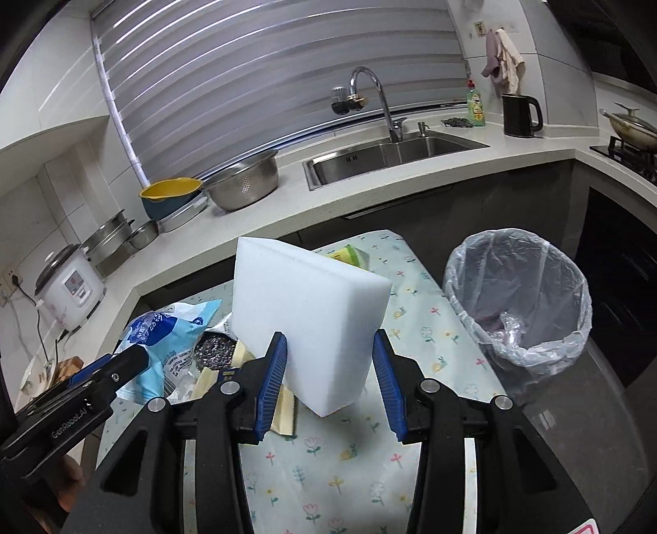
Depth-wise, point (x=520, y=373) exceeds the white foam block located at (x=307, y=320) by 11.5 centimetres.
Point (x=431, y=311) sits 31.6 centimetres from the camera.
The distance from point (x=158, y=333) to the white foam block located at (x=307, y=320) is 13.4 centimetres.
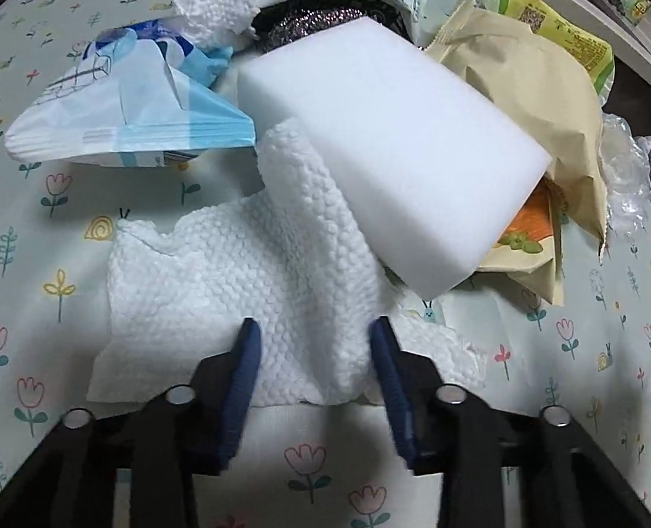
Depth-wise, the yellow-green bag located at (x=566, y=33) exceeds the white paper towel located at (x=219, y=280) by 6.2 centimetres.
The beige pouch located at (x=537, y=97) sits 12.7 centimetres from the camera.
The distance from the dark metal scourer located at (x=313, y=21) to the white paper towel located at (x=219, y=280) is 14.2 centimetres.
